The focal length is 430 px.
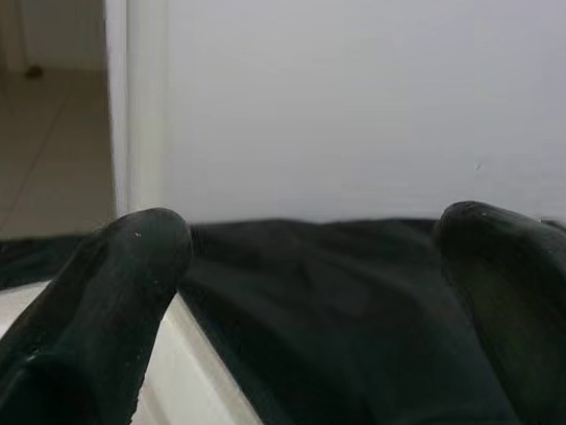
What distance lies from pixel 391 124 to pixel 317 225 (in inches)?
6.21

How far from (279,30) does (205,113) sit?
116 mm

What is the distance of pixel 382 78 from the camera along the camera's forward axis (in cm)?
50.2

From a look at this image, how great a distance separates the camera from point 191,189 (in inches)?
18.42

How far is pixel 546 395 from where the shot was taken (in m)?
0.07

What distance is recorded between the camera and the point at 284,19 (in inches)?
17.23

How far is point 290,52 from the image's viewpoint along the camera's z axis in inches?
17.87

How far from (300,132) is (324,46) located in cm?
9.7

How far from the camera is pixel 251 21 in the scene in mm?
427

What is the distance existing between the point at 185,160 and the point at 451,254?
0.39m

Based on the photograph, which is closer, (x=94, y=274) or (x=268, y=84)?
(x=94, y=274)

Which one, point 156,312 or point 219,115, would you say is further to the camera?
point 219,115

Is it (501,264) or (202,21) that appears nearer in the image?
(501,264)

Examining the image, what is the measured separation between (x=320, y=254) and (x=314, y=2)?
0.30 metres

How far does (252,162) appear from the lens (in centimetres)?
48.5

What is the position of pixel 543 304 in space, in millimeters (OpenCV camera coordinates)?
(41, 14, 67)

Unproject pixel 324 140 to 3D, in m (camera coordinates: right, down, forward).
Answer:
(0.049, -0.086, 0.508)

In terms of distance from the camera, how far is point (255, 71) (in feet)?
1.48

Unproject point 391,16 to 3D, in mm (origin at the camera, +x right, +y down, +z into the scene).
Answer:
(121, -219, 472)

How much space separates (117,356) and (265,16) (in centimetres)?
42.7

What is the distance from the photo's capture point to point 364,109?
0.51 m
